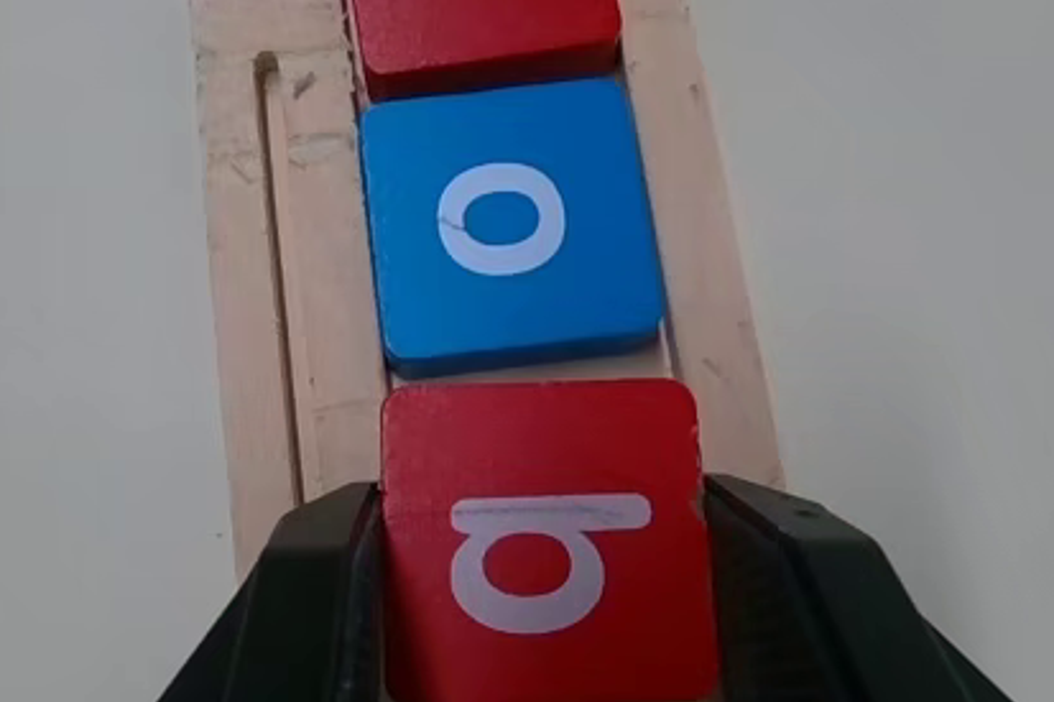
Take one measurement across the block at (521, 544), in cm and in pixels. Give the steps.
Real size ~ 3.0 cm
Edges: (387, 549), (709, 539)
Size in pixels = sqrt((709 - 387)**2 + (549 - 539)**2) = 322 px
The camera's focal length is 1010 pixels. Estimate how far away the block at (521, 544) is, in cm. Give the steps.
Depth = focal length * real size / size in pixels = 1010 * 3.0 / 322 = 9.4 cm
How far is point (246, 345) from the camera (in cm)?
11.7
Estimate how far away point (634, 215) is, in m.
0.114
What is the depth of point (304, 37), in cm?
12.2
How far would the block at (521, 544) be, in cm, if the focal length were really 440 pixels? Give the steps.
Depth = focal length * real size / size in pixels = 440 * 3.0 / 322 = 4.1 cm
